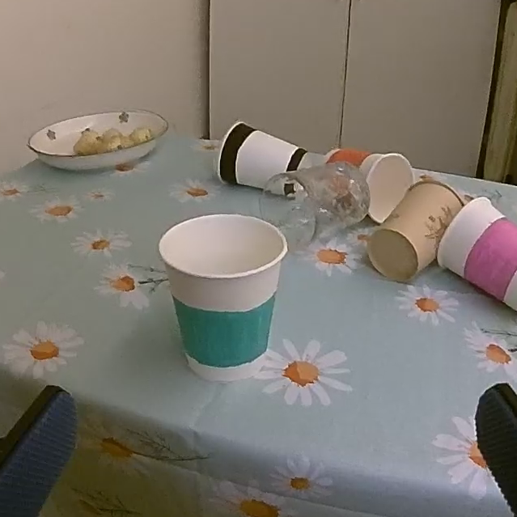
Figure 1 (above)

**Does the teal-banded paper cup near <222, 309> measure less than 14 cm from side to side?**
yes

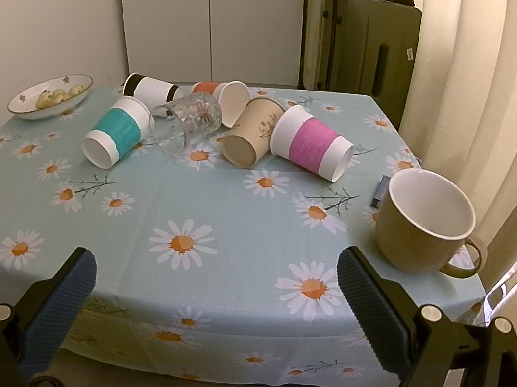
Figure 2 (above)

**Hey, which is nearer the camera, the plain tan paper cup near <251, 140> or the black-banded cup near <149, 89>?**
the plain tan paper cup

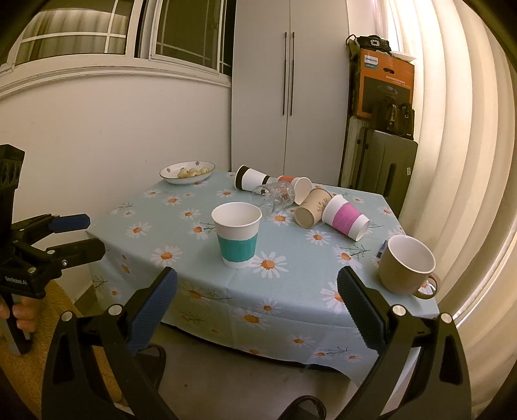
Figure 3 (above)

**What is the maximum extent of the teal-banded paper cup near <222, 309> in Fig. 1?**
9.8 cm

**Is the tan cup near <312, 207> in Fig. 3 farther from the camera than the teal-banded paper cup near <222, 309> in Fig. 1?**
yes

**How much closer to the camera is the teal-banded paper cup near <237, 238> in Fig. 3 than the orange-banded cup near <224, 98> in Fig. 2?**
16.2 cm

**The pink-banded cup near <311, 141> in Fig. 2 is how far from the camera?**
34.4 cm

